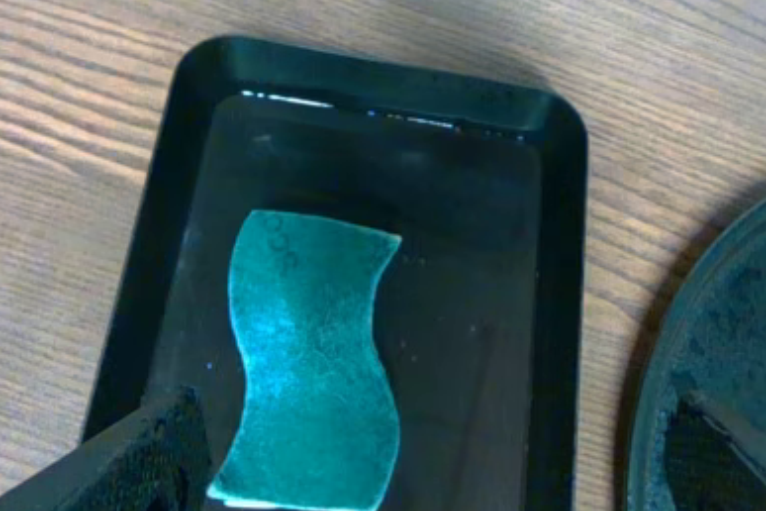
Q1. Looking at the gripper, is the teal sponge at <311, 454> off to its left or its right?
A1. Left

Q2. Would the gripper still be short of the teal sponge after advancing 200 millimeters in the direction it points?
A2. No

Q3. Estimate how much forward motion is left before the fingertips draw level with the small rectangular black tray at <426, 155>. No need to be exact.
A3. 230 millimeters

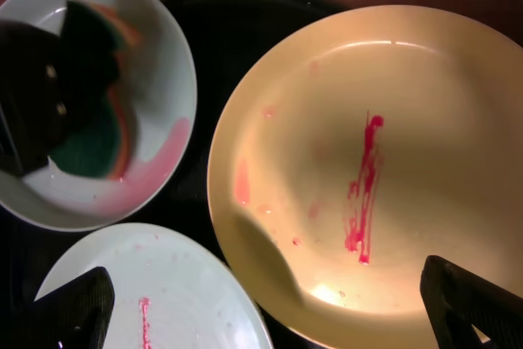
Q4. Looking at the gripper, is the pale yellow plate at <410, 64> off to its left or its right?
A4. Right

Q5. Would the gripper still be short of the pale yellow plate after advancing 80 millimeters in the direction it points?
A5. Yes

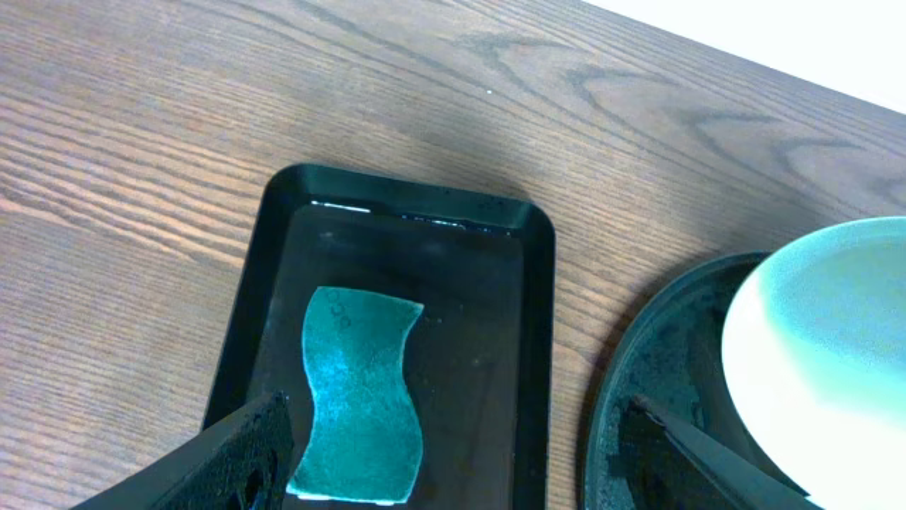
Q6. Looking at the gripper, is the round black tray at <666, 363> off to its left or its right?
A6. Right

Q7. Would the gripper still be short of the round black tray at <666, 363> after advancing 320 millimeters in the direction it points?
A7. No

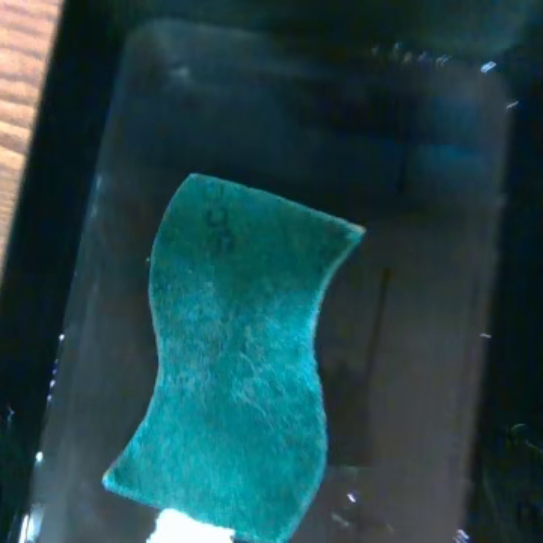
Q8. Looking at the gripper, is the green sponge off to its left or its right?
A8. Left

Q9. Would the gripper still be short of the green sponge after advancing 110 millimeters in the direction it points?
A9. No

